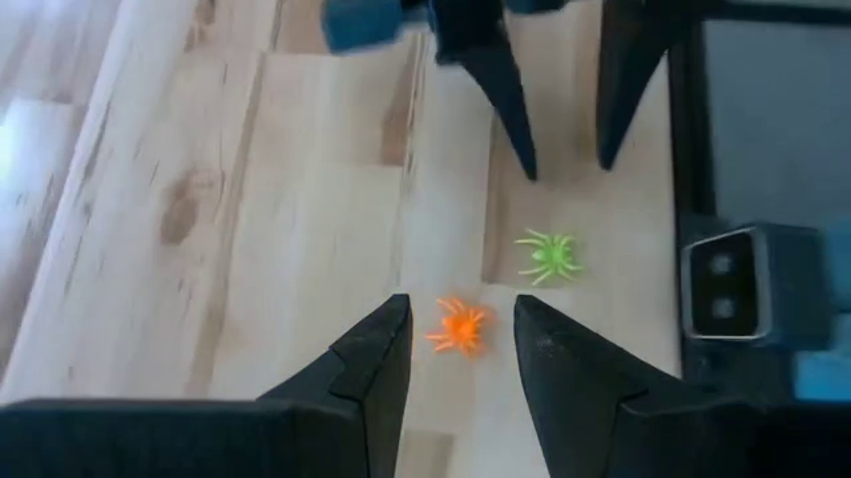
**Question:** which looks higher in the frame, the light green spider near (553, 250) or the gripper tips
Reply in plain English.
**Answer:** In the frame, the light green spider near (553, 250) appears higher than the gripper tips.

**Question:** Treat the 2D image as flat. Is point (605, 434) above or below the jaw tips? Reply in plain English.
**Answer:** Point (605, 434) appears below the jaw tips in the 2D image.

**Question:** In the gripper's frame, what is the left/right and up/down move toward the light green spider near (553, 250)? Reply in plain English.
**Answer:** Move 0.051 m right and 0.021 m down.

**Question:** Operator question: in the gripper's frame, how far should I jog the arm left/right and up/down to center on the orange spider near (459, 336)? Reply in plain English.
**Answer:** It's 0.004 m right and 0.056 m down in the gripper's frame.

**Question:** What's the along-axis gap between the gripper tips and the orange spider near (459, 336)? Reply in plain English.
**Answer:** Around 0.080 m forward.

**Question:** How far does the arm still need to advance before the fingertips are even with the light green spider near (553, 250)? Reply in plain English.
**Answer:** Approximately 0.102 m.

